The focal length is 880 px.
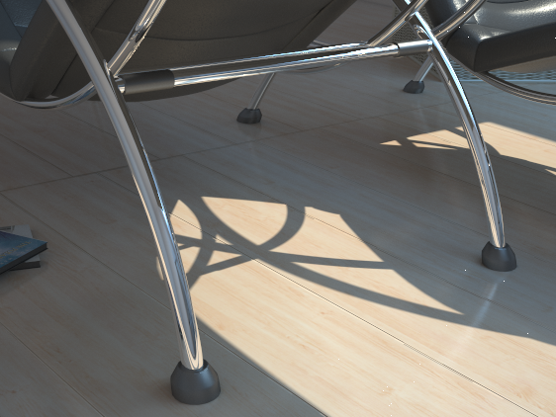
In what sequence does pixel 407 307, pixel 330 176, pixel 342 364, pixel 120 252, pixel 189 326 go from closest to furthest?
pixel 189 326, pixel 342 364, pixel 407 307, pixel 120 252, pixel 330 176

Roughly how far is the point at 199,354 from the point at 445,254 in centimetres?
71

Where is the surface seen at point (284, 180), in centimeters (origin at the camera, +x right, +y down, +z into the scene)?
(2, -7, 224)

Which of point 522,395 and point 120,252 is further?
point 120,252

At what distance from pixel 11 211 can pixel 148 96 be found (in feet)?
1.32

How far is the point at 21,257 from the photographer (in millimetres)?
1714

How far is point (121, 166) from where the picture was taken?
7.53ft

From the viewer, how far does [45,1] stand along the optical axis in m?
1.53

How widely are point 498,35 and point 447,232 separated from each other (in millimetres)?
483

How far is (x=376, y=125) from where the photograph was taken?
2.76 meters

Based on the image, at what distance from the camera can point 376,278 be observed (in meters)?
1.74

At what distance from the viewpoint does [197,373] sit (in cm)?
133

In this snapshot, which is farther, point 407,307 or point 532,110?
point 532,110

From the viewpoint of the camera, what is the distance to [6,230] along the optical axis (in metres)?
1.86

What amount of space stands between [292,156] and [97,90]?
111 centimetres

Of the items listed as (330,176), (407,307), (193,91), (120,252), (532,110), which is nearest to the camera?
(407,307)

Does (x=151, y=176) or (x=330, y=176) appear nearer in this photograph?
(x=151, y=176)

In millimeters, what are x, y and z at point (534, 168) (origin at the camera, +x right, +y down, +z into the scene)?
(722, -112, 2415)

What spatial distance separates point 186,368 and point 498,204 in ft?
2.56

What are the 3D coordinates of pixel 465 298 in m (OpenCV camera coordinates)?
(0.36, 0.17, 1.66)

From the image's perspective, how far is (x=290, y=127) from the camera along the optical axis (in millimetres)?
2685

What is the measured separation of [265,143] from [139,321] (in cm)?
107

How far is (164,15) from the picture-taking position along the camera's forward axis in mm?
1584
